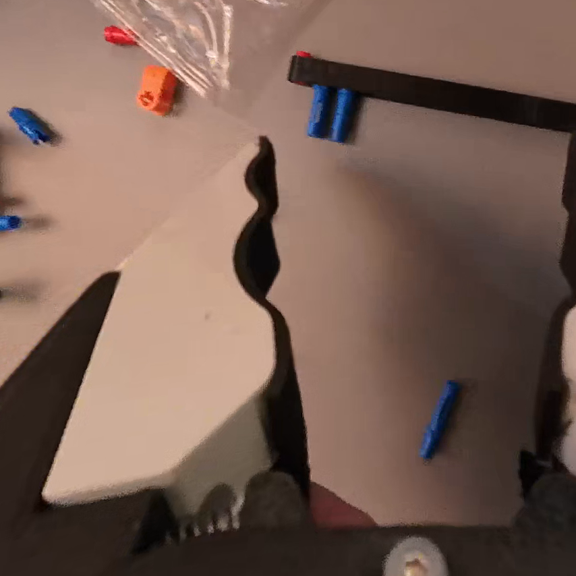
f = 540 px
### For this image, determine the depth of point (x=240, y=86). Round it. Don't use digits.
Eighteen centimetres.

### Between point (x=538, y=51) and point (x=288, y=524), which is at greater depth?
Point (x=538, y=51).

### What's the spatial distance between point (x=240, y=86) and point (x=538, y=51)? Round it. Don't use digits.
Ten centimetres.

### Find the depth of point (x=326, y=306). Round it. Don't use digits.
Eighteen centimetres.

### I'd like the distance from the camera to point (x=305, y=267). Round it. Don't use digits.
Eighteen centimetres.

### At what distance from the camera does point (x=542, y=12) appear? Round it. Don't use digits.
Fourteen centimetres.

